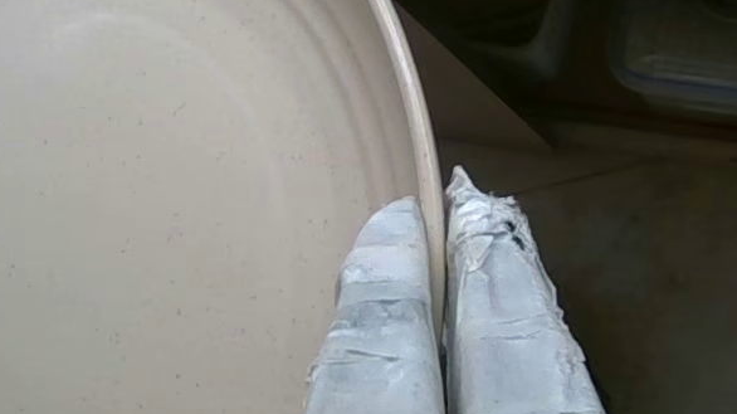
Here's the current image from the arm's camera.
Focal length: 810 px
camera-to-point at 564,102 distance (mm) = 981
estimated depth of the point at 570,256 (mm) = 1081
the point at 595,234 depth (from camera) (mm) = 1071
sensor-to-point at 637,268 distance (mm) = 1046
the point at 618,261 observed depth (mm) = 1057
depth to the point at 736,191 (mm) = 1006
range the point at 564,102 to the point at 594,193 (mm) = 157
